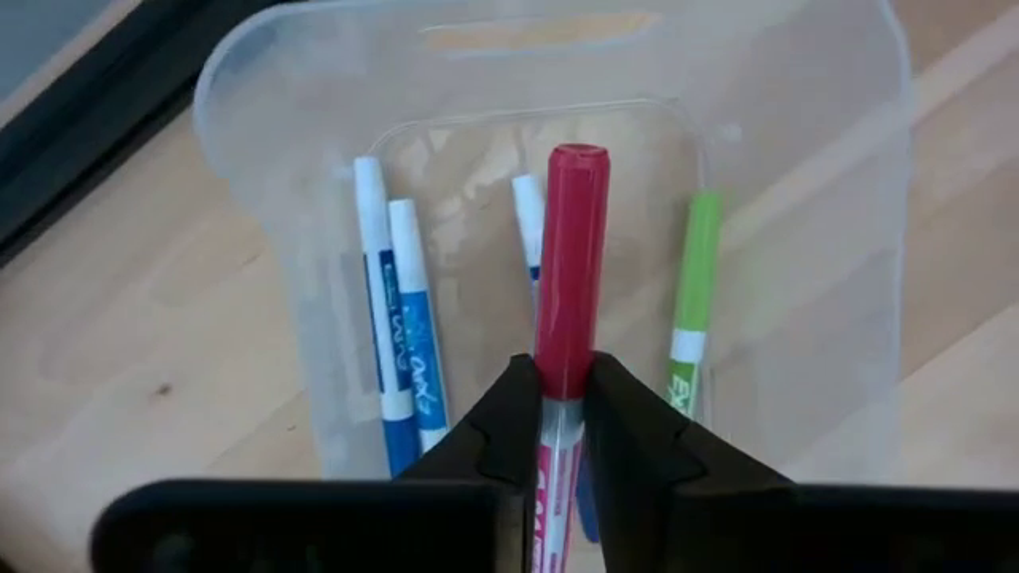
(1) Do you know how wide the red cap is (mm)? No need to be exact. Format: JSON
Solution: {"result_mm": 10}
(2) Give the true size of the red cap along its longest axis. Answer in mm. No need to be exact. Format: JSON
Solution: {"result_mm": 45}
(3) What distance is the red cap from the camera at (mm)? No need to be exact. Format: JSON
Solution: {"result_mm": 87}
